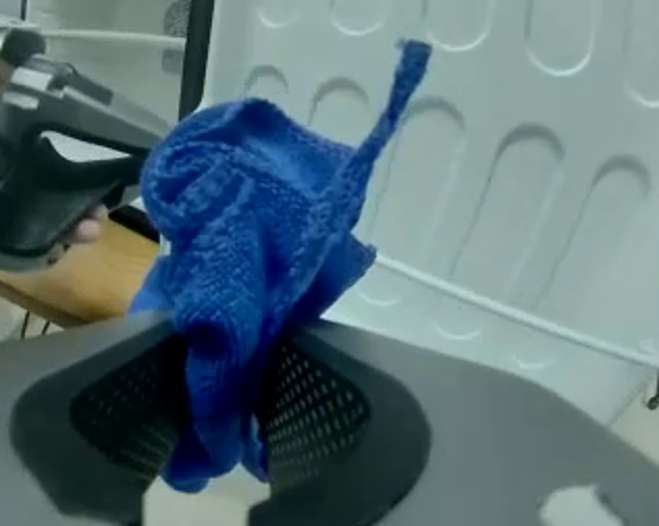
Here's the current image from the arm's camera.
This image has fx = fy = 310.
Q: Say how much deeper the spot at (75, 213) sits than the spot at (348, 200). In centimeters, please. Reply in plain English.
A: Around 4.0 cm, I think.
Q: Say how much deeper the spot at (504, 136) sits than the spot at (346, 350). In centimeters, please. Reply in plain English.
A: Around 8.5 cm, I think.
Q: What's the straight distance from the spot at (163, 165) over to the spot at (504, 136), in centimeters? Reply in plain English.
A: It's about 18.4 cm.
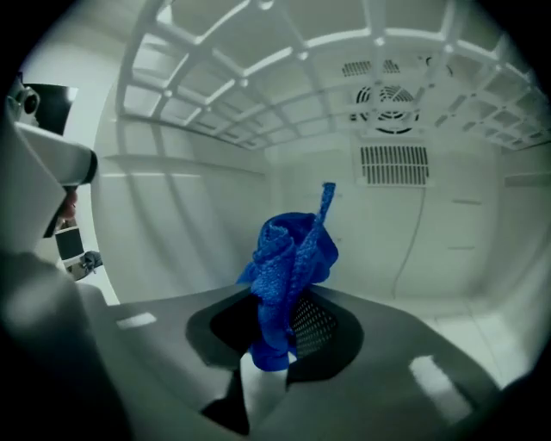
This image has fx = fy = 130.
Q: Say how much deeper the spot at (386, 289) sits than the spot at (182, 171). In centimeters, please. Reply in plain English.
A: Around 4.8 cm, I think.
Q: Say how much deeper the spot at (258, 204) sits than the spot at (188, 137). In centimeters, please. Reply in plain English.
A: Around 8.9 cm, I think.
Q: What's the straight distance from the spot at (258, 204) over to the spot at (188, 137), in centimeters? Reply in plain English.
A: It's about 11.5 cm.
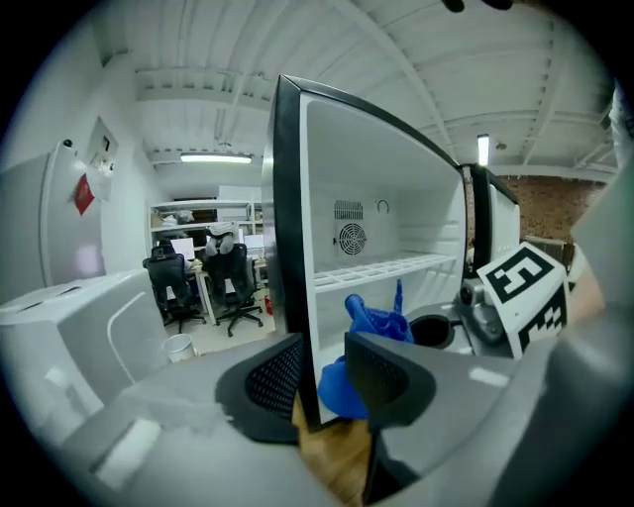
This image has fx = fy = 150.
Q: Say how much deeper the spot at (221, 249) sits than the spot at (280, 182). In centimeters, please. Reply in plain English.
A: Around 119.4 cm, I think.
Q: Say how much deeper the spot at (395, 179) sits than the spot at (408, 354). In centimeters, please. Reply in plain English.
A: Around 26.0 cm, I think.
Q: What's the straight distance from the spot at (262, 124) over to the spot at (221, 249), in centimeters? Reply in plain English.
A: It's about 210.9 cm.
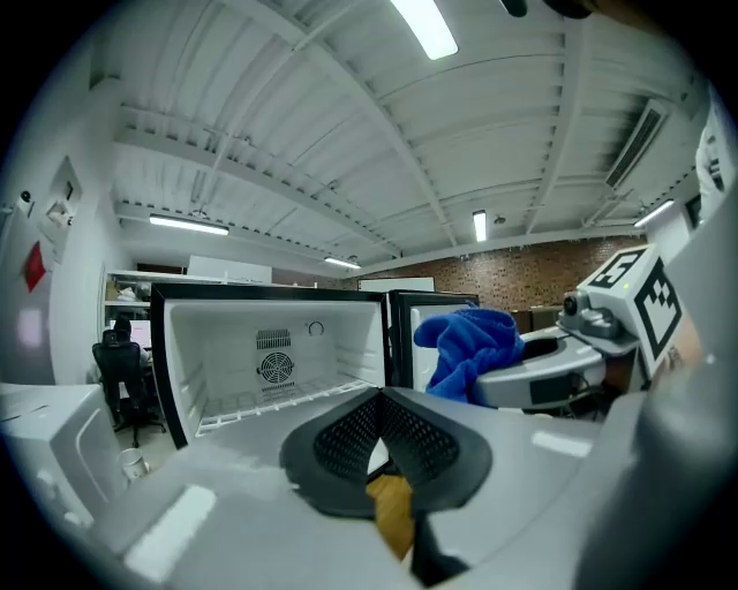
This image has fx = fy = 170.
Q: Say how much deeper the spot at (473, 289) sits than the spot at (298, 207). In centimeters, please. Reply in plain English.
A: Around 112.1 cm, I think.
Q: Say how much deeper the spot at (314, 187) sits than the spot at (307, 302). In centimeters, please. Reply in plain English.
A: Around 177.9 cm, I think.
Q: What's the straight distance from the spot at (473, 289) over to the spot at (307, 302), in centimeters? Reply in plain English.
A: It's about 402.6 cm.
